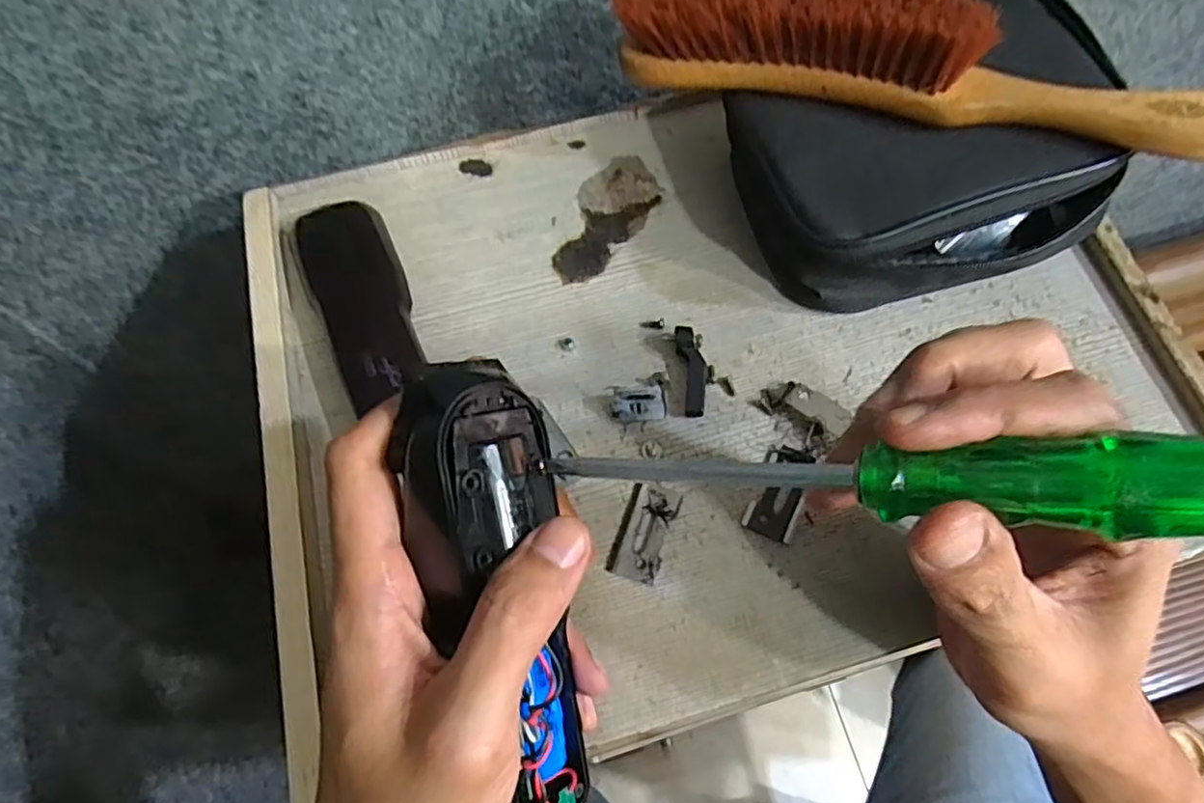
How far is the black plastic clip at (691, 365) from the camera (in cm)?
30.1
